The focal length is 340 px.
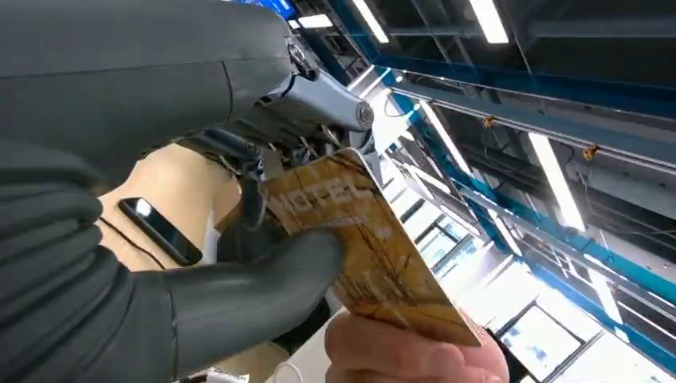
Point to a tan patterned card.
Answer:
[374,239]

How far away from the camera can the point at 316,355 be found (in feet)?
1.304
